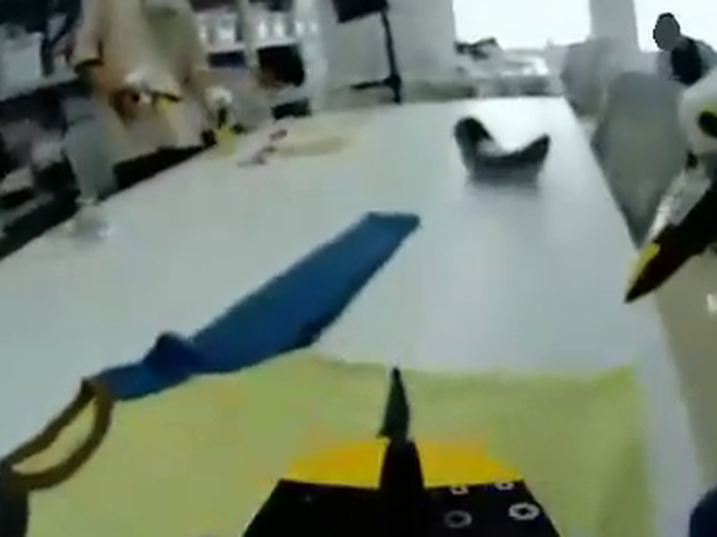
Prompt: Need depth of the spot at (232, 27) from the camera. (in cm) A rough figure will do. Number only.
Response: 306

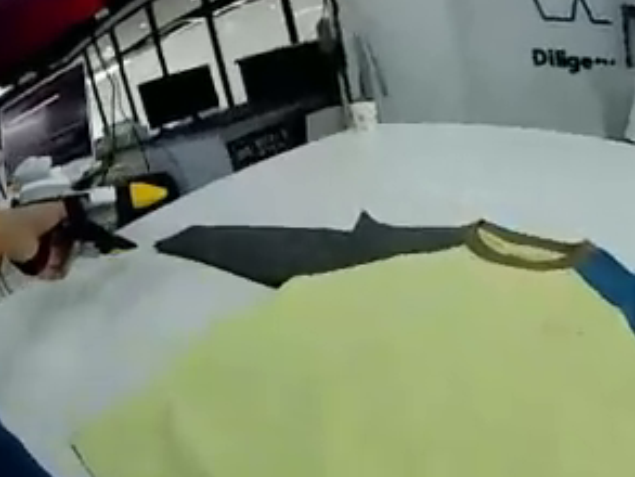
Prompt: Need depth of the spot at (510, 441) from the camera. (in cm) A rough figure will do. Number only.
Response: 23

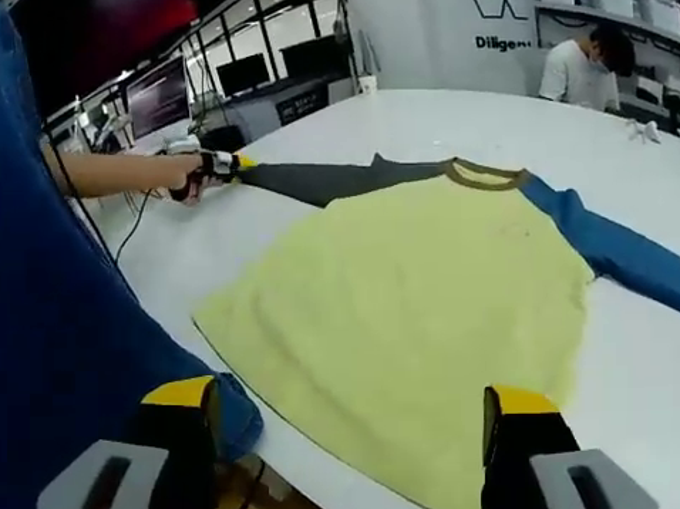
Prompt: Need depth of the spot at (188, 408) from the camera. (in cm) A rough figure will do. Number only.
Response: 8

